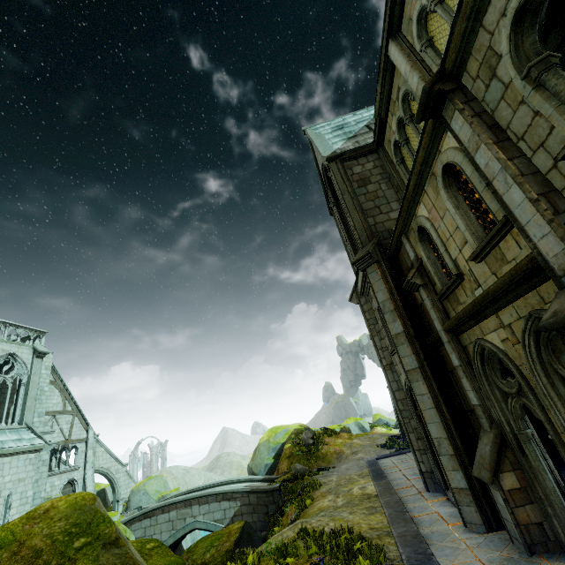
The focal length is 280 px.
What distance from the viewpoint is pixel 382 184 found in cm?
1255

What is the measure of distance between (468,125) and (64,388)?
3278 cm

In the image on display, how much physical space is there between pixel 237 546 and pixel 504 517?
847 centimetres

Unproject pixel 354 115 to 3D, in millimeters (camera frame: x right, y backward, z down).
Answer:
(4294, -16859, -9984)

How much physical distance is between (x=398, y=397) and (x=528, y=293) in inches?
349

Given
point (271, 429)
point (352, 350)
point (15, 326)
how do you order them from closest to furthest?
point (15, 326) → point (271, 429) → point (352, 350)

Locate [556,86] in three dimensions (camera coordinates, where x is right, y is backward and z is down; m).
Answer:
(3.41, -3.52, -2.43)

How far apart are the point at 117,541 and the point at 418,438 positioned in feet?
34.5

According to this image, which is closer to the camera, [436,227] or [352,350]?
[436,227]

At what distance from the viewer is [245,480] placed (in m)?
21.6

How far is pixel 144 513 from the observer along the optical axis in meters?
19.3

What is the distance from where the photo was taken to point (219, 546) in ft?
33.3

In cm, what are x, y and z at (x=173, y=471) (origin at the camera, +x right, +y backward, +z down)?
(-2094, -5425, 3636)

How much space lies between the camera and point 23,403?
18.6 meters

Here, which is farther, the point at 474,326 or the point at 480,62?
the point at 474,326

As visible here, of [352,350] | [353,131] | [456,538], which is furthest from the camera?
[352,350]

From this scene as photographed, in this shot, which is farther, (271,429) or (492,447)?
(271,429)

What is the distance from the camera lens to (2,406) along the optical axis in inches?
778

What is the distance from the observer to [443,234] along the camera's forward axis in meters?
7.05

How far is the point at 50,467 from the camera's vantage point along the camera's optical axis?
26.2 metres

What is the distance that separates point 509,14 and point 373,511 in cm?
1396

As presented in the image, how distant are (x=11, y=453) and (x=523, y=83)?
2595cm

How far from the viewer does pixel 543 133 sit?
3.75 meters
